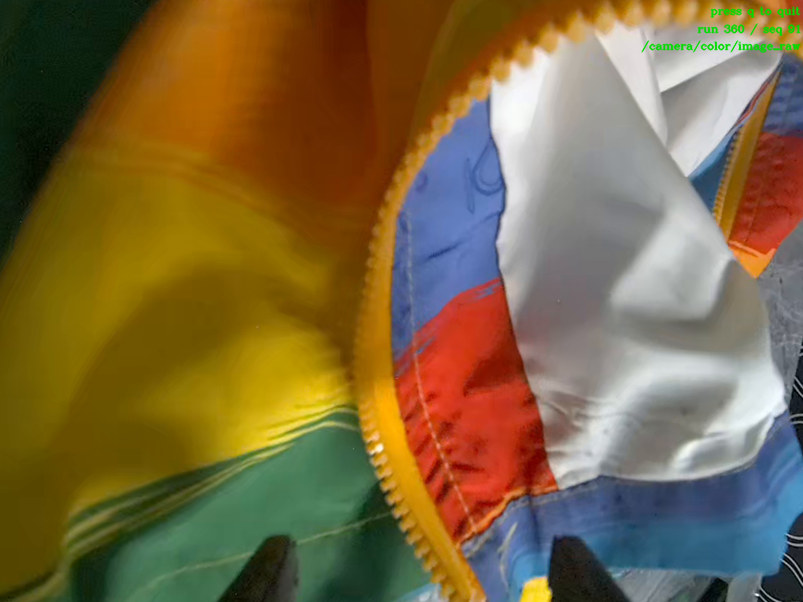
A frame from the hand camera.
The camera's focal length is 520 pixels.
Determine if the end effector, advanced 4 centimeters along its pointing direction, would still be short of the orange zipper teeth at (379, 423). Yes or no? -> no
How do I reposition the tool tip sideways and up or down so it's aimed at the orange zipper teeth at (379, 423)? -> left 1.0 centimeters, up 0.9 centimeters
